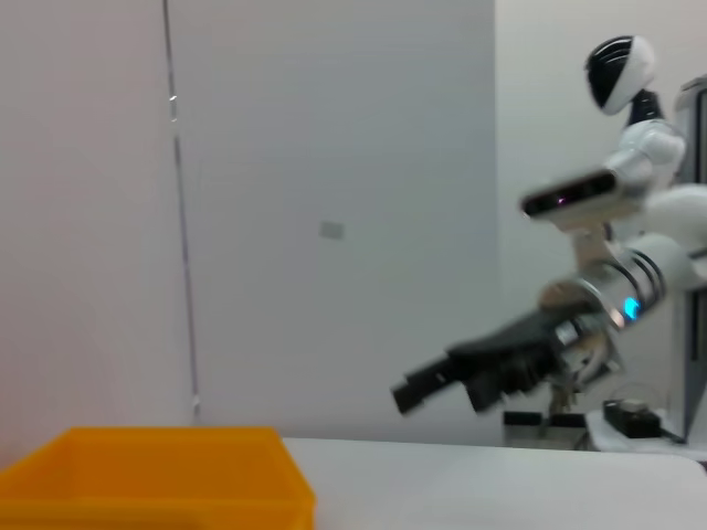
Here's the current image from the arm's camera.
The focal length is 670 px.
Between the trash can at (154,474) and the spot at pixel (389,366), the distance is 348 mm.
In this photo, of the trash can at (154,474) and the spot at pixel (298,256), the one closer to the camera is the trash can at (154,474).
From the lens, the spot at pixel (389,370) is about 831 mm away.
